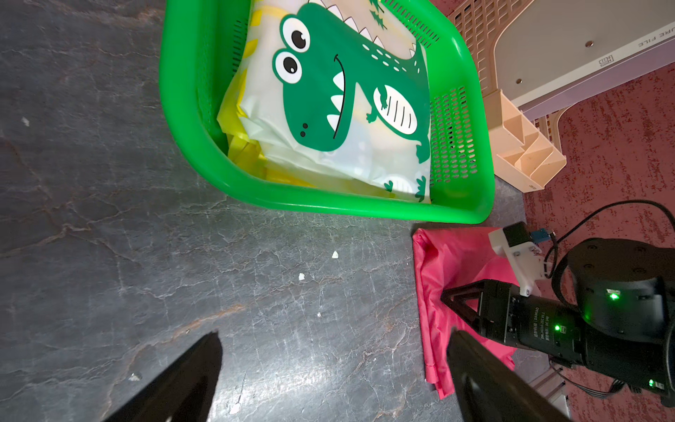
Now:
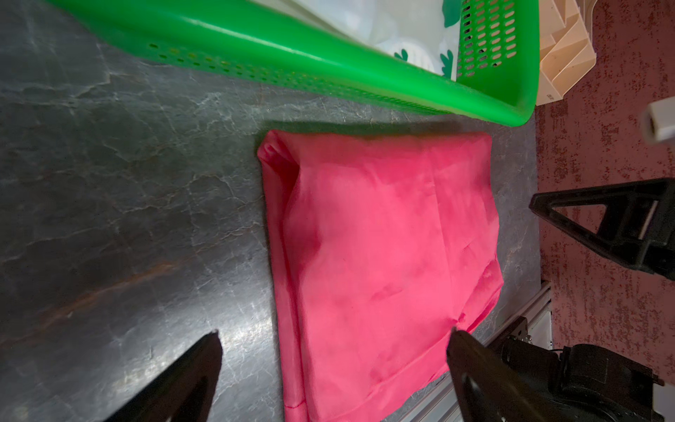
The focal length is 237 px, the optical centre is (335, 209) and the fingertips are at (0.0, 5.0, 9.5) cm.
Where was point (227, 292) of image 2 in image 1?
[270, 329]
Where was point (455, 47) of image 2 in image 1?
[427, 173]
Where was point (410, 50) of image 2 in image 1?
[394, 180]
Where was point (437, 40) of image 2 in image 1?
[413, 171]
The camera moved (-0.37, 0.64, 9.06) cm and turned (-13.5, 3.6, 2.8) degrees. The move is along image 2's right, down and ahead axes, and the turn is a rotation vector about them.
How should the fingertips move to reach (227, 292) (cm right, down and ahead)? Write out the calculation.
Match in image 1: (270, 329)
Lens distortion: small
With the camera's turn undone = (270, 329) rotated by (13.5, -3.6, -2.8) degrees = (264, 270)
Shift in x = 264 - 227 = 37 px
Pixels from centre = 264 - 335 = -71 px
Depth = (focal length * move right - pixels from centre * move ahead) / shift = (237 * (-0.37) - (-71) * 9.06) / 37 = (-87.69 - (-643.26)) / 37 = 555.57 / 37 = 15.0 cm
Right of the camera: about -6.8 cm
Down from the camera: about 4.9 cm
From the fingertips = (right, down, depth) - fingertips = (-6.8, 4.9, 15.0) - (0.0, 5.0, 9.5) = (-6.8, -0.1, 5.5) cm
If I closed now, would that point be between the fingertips? no
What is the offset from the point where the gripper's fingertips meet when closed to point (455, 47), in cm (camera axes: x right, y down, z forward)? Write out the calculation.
Match in image 1: (427, 173)
Lens distortion: small, but non-square pixels can throw off triangulation
Estimated depth: about 18.6 cm
Right of the camera: about 9.4 cm
Down from the camera: about -11.9 cm
From the fingertips = (right, down, depth) - fingertips = (9.4, -11.9, 18.6) - (0.0, 5.0, 9.5) = (9.4, -16.9, 9.1) cm
If I closed now, would that point be between the fingertips? no
